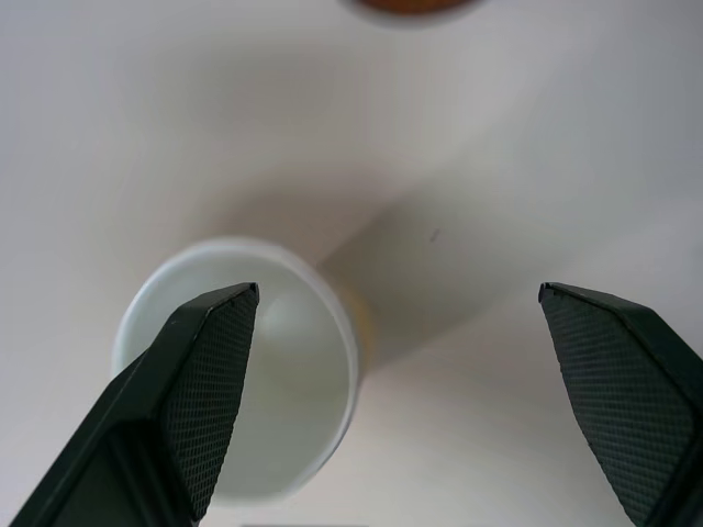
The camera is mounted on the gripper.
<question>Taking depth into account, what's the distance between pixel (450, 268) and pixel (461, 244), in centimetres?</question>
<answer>About 1.2 centimetres.</answer>
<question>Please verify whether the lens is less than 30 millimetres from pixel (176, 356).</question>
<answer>No.</answer>
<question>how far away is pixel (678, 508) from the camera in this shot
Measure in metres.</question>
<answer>About 0.063 metres.</answer>
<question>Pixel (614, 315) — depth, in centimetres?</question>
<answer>About 7.5 centimetres.</answer>
